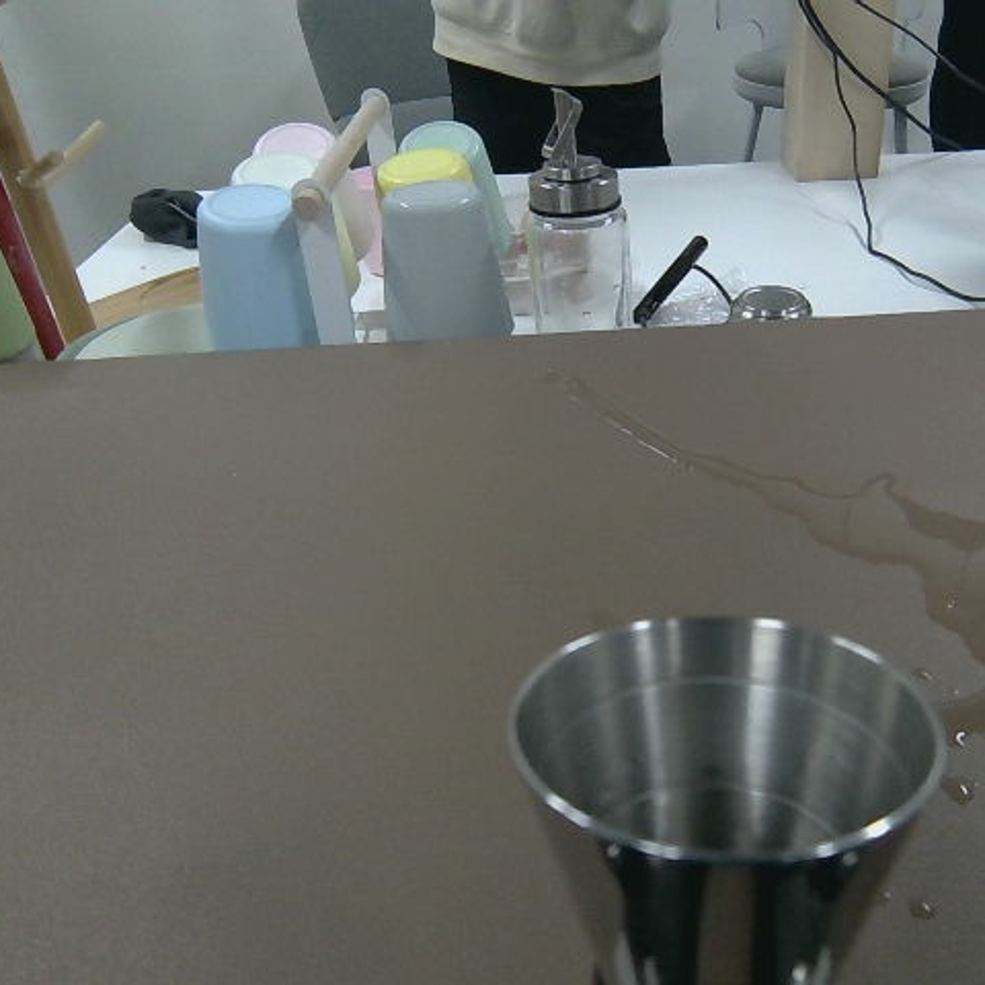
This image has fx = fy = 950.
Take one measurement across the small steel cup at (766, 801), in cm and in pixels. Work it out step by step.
Real size ≈ 6.8 cm
Edges: (540, 801), (924, 801)
Apparent size = 924 - 540 = 384 px
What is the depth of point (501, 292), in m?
0.55
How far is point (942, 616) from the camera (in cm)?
31.4
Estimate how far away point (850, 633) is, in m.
0.31
